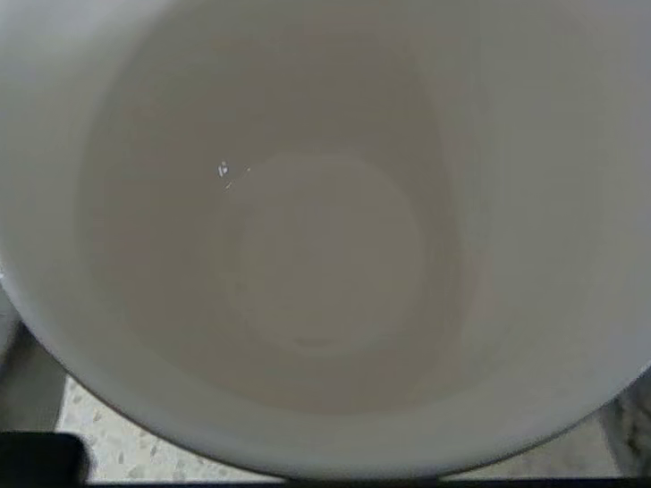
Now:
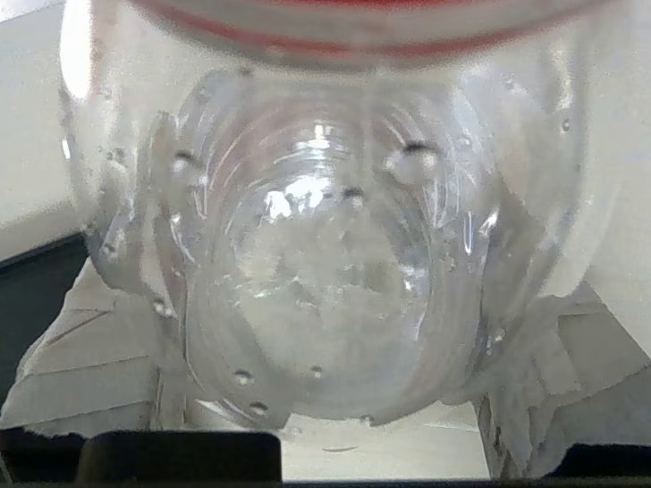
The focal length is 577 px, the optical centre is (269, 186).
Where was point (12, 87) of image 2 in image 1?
out of view
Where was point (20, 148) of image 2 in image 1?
out of view
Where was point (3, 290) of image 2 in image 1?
out of view
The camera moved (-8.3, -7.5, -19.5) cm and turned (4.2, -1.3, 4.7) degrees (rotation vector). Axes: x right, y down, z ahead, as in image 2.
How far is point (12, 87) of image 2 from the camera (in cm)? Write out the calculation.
Match in image 1: out of view, so can't triangulate
Depth by eye ≈ 43.2 cm
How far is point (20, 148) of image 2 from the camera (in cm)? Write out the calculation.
Match in image 1: out of view, so can't triangulate
Depth by eye ≈ 42.2 cm
